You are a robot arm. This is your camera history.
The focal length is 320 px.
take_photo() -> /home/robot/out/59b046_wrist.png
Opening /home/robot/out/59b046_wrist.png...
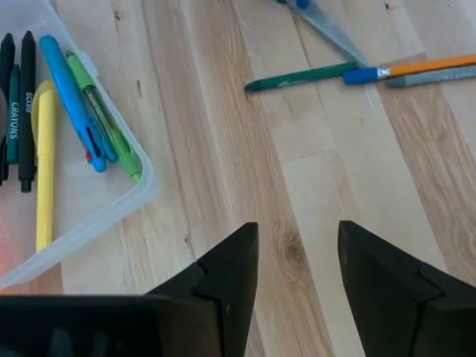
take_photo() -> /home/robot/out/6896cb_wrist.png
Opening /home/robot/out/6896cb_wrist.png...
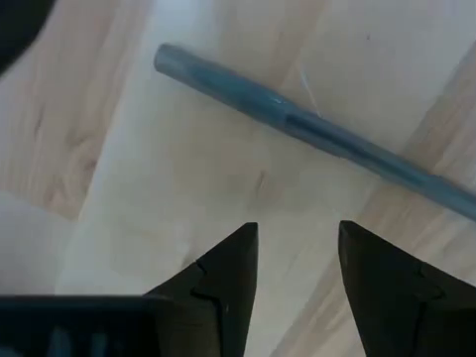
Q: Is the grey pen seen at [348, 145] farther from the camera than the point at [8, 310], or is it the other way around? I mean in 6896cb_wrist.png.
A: the grey pen seen at [348, 145]
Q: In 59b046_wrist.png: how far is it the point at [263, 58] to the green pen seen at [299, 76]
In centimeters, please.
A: 3.4 centimetres
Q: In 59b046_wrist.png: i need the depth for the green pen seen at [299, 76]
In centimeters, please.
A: 25.0 centimetres
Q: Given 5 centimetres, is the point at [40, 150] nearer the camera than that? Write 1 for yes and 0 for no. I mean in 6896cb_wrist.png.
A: 0
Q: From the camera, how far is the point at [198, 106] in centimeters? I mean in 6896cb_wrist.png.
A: 10.8 centimetres
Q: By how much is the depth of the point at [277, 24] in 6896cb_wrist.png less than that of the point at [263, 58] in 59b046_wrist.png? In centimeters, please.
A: 16.5 centimetres
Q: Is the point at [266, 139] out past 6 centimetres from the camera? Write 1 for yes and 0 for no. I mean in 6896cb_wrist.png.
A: 1
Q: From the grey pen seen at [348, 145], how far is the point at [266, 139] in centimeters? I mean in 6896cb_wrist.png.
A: 2.8 centimetres
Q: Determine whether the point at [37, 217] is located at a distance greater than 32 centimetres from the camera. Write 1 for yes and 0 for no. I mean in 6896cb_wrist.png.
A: 0
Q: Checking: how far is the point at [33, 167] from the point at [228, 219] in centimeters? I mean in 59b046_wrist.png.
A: 15.6 centimetres
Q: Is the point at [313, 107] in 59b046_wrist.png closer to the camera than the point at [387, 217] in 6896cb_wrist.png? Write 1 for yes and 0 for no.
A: 0
